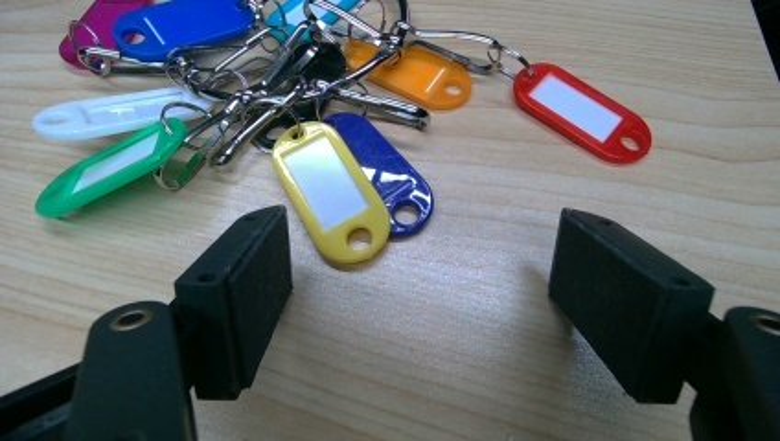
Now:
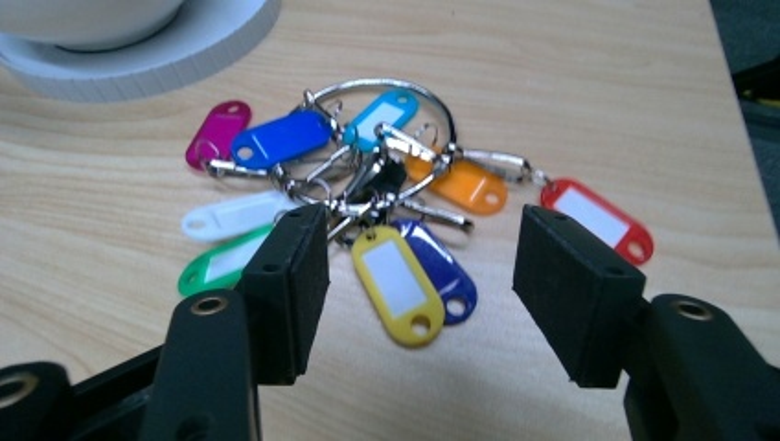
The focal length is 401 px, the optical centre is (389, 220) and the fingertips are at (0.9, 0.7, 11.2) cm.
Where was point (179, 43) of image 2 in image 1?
out of view
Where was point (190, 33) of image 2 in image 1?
out of view
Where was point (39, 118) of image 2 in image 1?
out of view
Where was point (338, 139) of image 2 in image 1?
[257, 20]
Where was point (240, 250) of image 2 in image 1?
[120, 157]
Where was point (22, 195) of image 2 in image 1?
out of view
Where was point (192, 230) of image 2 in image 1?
[47, 125]
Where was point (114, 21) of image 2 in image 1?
out of view
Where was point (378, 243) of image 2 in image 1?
[305, 142]
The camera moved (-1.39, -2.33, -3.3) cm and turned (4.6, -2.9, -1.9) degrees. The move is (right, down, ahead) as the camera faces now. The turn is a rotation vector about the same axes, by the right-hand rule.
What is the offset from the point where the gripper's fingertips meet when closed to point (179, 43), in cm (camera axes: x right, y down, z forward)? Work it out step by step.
In image 1: out of view, so can't triangulate
Estimated depth ≈ 21.6 cm
Right of the camera = (x - centre x) * depth / focal length = (179 - 389) * 21.6 / 401 = -11.3 cm
Down from the camera = (y - centre y) * depth / focal length = (43 - 220) * 21.6 / 401 = -9.5 cm
Offset = (right, down, depth) - fingertips = (-11.3, -9.5, 21.6) - (0.9, 0.7, 11.2) = (-12.2, -10.2, 10.4) cm
Between the fingers? no
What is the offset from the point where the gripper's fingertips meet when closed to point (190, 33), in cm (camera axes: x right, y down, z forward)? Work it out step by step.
In image 1: out of view, so can't triangulate
Estimated depth ≈ 22.1 cm
Right of the camera ≈ -11.1 cm
Down from the camera ≈ -10.4 cm
Offset = (right, down, depth) - fingertips = (-11.1, -10.4, 22.1) - (0.9, 0.7, 11.2) = (-12.0, -11.1, 10.9) cm
Between the fingers? no
